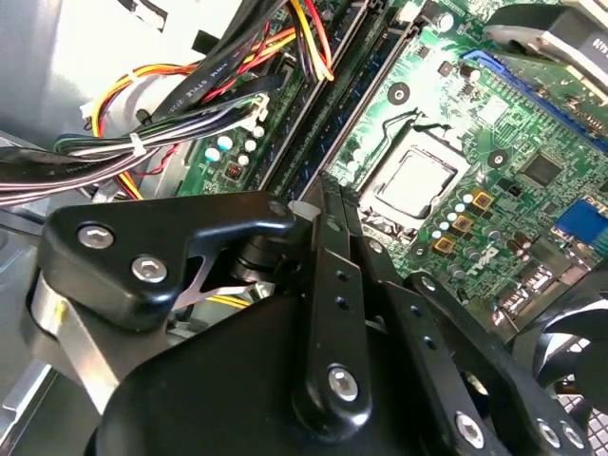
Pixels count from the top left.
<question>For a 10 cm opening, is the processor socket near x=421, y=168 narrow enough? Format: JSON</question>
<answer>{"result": true}</answer>
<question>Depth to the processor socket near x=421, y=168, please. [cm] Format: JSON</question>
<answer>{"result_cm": 21.6}</answer>
